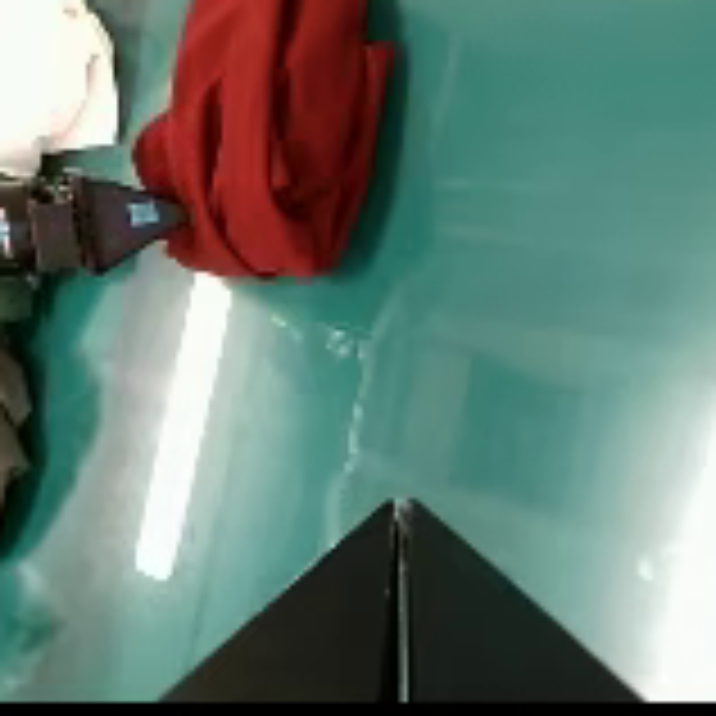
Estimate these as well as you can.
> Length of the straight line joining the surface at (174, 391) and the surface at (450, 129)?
Approx. 272 millimeters
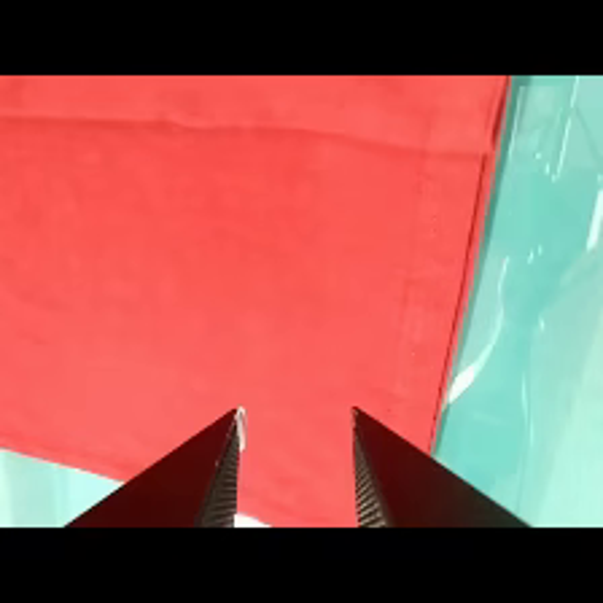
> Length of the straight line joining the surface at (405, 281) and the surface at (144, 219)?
Approx. 138 millimeters
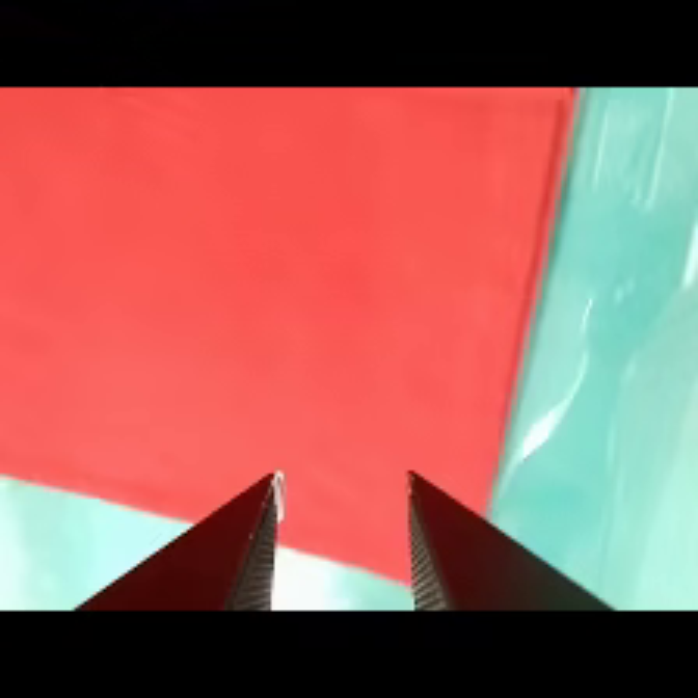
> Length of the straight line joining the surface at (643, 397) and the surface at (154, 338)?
Approx. 210 millimeters
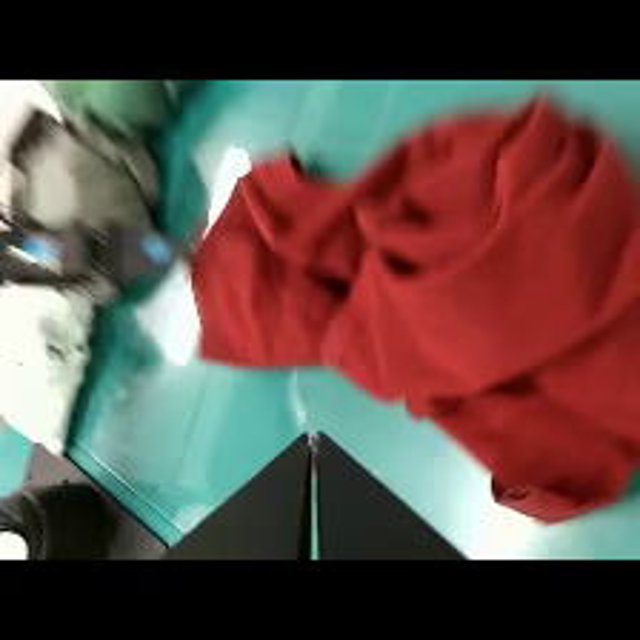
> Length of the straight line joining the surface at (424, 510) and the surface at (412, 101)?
Approx. 308 millimeters
